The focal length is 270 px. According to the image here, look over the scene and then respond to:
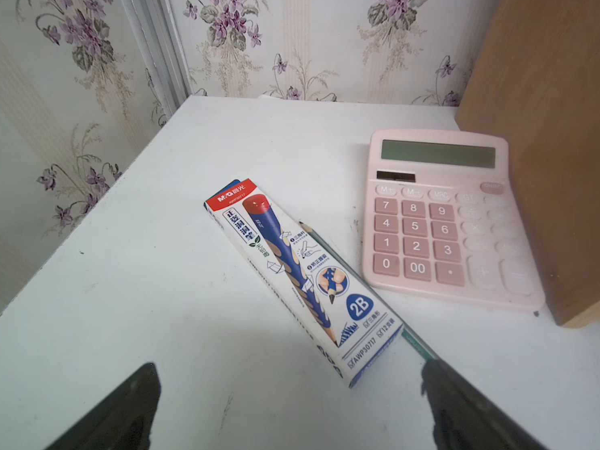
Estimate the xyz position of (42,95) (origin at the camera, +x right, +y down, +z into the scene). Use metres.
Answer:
(-0.255, -0.120, 0.261)

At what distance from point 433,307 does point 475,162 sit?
131 millimetres

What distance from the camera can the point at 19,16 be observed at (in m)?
0.235

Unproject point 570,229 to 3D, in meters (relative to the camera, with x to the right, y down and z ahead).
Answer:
(0.165, 0.003, 0.168)

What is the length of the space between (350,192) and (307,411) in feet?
0.580

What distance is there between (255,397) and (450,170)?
225 mm

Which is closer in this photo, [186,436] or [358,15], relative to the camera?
[186,436]

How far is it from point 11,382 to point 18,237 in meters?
0.145

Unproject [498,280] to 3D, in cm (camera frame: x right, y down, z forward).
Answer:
(13.6, 3.5, 18.8)

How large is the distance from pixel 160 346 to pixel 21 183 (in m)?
0.217

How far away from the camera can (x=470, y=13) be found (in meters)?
0.329

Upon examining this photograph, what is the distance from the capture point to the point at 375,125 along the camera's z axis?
344mm

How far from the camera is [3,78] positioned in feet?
0.753

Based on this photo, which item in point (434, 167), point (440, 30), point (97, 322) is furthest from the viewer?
point (440, 30)

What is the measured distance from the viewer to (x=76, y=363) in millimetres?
176

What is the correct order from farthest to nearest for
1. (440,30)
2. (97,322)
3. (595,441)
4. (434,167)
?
1. (440,30)
2. (434,167)
3. (97,322)
4. (595,441)

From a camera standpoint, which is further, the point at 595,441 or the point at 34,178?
the point at 34,178

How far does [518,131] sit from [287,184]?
0.205m

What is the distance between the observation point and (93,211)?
0.263m

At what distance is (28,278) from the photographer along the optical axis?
0.264 metres

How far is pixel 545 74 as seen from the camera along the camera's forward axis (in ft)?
0.669

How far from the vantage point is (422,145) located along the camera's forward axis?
0.810ft

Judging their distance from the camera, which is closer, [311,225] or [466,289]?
[466,289]
